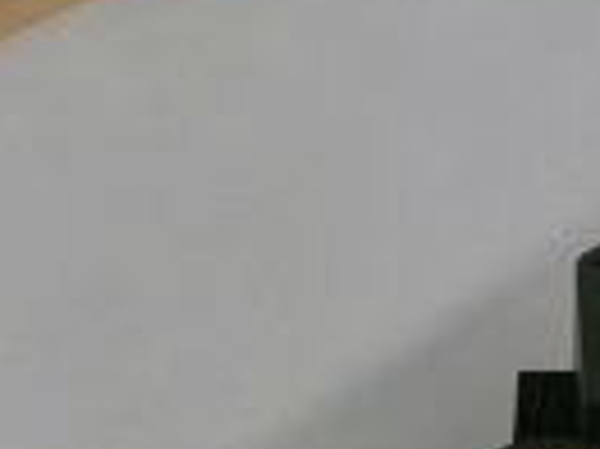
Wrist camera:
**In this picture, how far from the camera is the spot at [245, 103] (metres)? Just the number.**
0.367

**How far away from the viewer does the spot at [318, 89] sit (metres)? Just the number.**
0.367

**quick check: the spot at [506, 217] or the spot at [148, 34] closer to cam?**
spot at [506, 217]

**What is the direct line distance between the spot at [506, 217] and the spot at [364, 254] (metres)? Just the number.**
0.046

